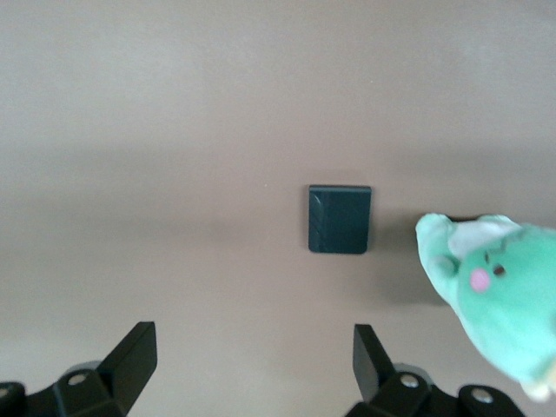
Q: What's the range from the camera to the spot at pixel <57, 402>? Roughly is fine.
A: 10 centimeters
Q: Give me the range from the camera to the phone located at <338, 217>. Roughly is fine.
A: 40 centimeters
Q: Now determine: the plush located at <499, 300> or the spot at pixel <157, 105>, which is farther from the camera?
A: The spot at pixel <157, 105>
